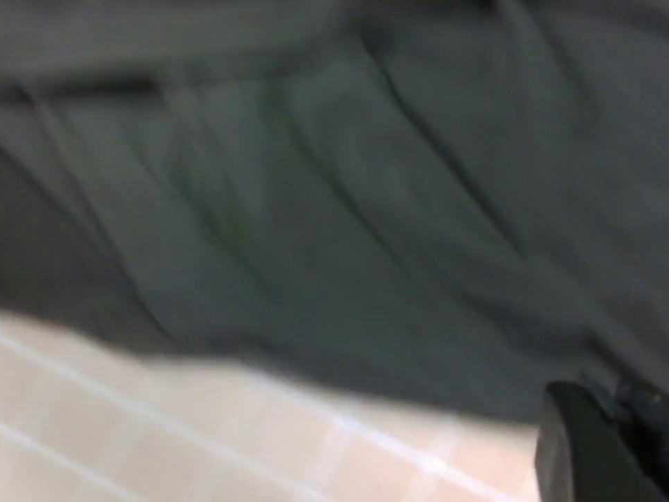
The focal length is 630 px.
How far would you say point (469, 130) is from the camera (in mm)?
338

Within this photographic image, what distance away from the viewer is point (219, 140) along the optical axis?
1.145 ft

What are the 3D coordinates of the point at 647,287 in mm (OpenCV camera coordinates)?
(157, 18, 312)

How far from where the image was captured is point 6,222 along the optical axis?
13.96 inches

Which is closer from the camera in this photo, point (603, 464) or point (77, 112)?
point (603, 464)

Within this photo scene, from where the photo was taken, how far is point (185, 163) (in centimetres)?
34.9

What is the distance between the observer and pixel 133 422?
0.33 m

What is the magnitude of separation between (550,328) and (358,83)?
0.544ft

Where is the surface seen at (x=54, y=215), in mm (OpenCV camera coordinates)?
(-151, -19, 352)

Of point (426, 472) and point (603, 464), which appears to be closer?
point (603, 464)

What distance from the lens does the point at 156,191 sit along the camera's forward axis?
0.35 metres

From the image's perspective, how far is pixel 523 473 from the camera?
0.996 ft

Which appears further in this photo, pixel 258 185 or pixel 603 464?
pixel 258 185

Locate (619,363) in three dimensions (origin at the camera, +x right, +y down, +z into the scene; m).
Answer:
(0.141, 0.056, 0.307)

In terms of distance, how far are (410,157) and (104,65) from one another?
182mm

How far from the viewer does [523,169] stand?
33.1cm

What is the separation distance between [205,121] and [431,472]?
0.720ft

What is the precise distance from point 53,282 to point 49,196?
48mm

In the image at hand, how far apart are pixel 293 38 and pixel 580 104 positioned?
161 millimetres

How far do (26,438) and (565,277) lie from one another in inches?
11.35

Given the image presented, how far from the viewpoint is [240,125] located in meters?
0.35
